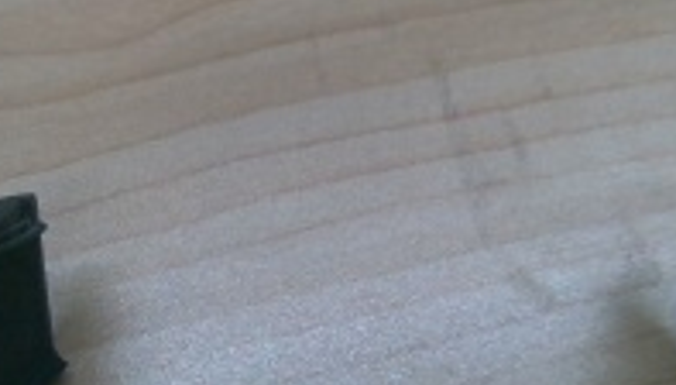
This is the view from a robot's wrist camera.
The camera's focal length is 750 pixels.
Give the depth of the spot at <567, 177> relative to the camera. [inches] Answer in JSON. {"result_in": 4.3}
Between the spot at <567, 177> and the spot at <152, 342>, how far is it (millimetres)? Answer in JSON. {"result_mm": 63}
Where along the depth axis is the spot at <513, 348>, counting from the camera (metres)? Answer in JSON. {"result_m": 0.099}
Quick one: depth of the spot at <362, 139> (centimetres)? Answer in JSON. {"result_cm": 11.1}
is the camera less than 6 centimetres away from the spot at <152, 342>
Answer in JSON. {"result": false}
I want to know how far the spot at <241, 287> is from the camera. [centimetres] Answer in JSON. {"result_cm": 10.1}
